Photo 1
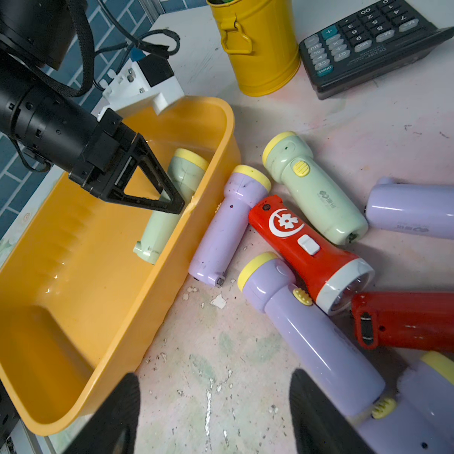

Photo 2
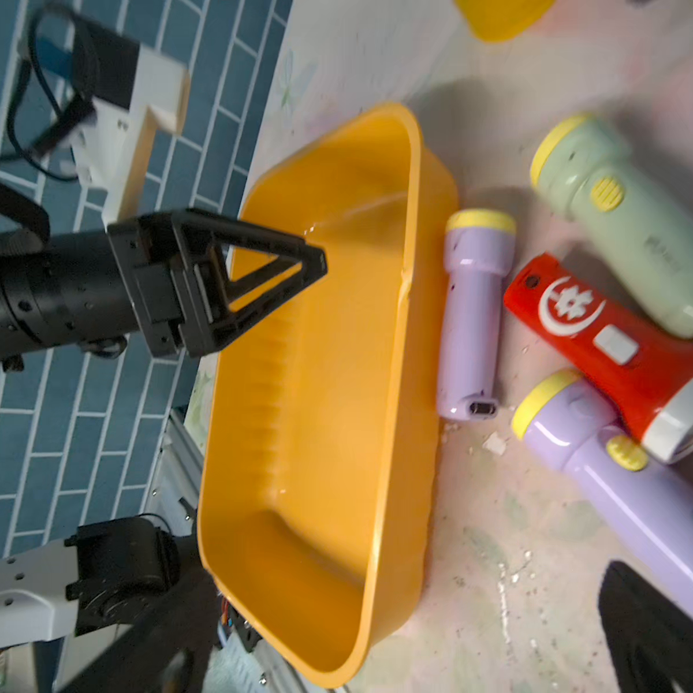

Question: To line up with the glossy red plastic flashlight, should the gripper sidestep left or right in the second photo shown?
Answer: right

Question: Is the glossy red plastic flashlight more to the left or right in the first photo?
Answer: right

